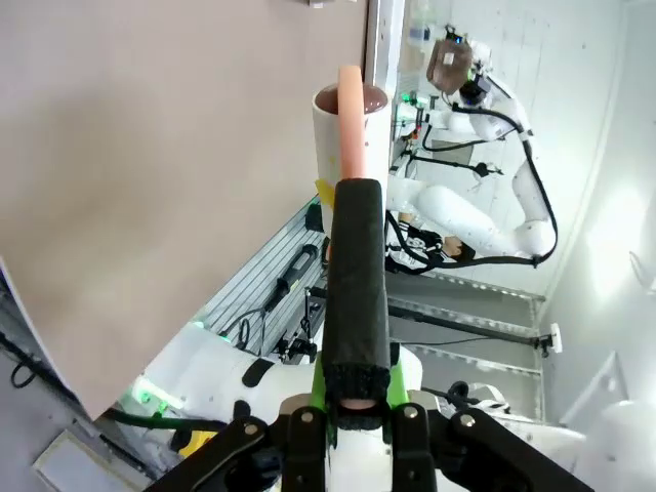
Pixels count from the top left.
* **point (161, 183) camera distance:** 11.8 in
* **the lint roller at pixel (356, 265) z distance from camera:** 4.7 in
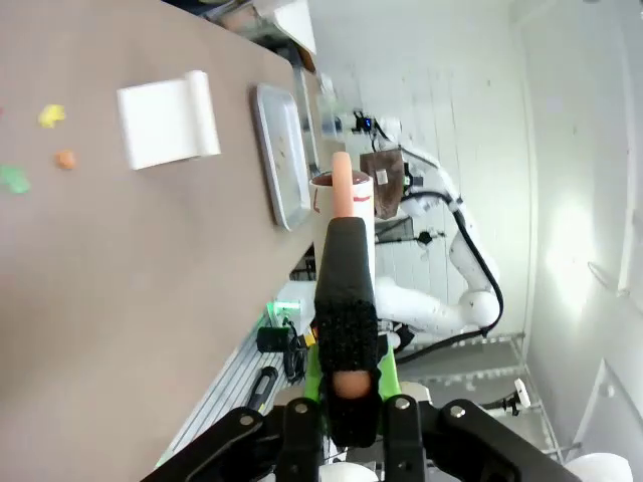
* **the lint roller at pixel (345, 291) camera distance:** 4.2 in
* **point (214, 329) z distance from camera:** 22.0 in
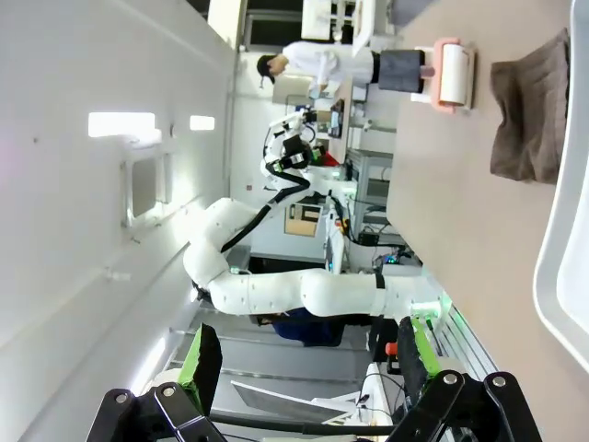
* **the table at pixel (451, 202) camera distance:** 22.7 in
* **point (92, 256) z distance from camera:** 86.1 in
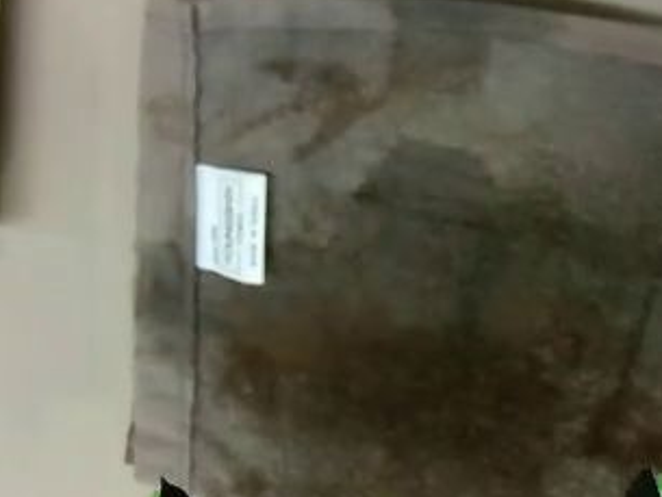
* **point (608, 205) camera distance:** 7.3 in
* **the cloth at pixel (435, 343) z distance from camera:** 8.3 in
